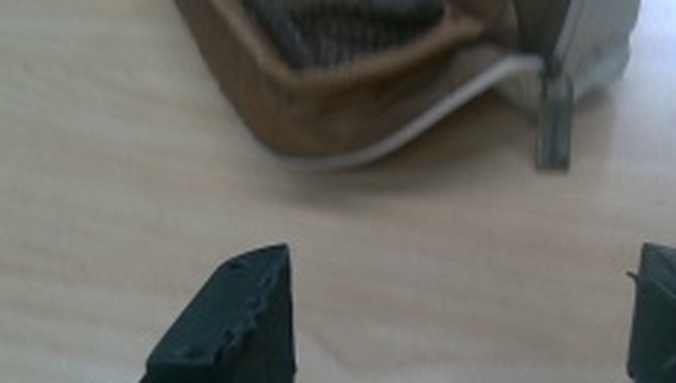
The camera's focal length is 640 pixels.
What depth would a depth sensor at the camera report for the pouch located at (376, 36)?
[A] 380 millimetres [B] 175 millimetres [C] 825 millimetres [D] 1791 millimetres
B

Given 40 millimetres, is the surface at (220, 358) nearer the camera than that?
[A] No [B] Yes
A

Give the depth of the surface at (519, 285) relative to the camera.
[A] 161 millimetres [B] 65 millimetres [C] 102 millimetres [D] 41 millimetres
A

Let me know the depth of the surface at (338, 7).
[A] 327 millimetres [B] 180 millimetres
B

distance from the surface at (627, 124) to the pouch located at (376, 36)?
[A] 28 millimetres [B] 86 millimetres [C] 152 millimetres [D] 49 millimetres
B

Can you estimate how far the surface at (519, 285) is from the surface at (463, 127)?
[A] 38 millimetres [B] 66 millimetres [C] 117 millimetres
B

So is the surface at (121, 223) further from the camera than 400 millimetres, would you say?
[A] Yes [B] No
B

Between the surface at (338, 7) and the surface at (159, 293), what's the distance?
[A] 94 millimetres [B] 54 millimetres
A

